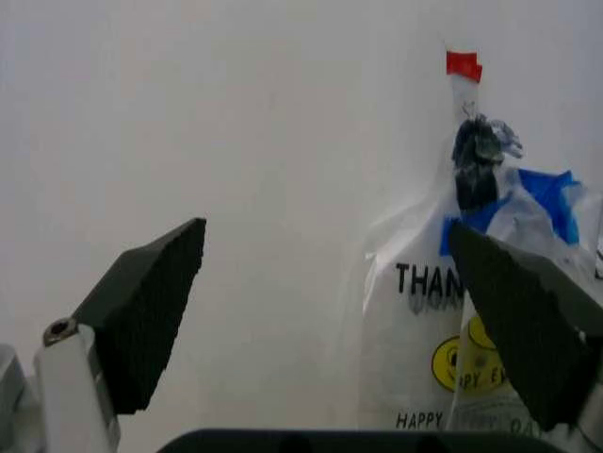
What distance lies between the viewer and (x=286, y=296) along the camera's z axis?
0.413m

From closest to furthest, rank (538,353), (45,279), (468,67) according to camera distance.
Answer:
(538,353) < (45,279) < (468,67)

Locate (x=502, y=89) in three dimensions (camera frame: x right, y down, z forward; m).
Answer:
(0.303, -0.158, 0.461)

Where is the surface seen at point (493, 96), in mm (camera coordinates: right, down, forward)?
(287, -149, 458)

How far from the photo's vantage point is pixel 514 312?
0.091 meters

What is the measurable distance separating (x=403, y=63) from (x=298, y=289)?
0.906 ft

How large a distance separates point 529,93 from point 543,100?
0.089ft

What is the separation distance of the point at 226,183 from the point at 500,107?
413mm

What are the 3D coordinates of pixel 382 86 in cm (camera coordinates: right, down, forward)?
(11.2, -14.8, 42.3)

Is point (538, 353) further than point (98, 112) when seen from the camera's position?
No

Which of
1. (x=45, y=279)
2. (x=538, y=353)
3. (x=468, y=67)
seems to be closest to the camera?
(x=538, y=353)

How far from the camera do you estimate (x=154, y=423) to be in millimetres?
390

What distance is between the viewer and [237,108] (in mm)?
388

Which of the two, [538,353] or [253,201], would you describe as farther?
[253,201]

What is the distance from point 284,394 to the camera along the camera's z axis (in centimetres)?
41.9

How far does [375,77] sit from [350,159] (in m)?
0.091

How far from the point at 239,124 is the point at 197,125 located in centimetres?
5.2

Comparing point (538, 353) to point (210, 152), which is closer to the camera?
point (538, 353)

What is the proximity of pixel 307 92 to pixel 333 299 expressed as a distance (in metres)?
0.211

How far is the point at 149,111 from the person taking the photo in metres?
0.368

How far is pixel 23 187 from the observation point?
34.7cm

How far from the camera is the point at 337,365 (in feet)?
1.418

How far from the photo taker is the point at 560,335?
7.6cm
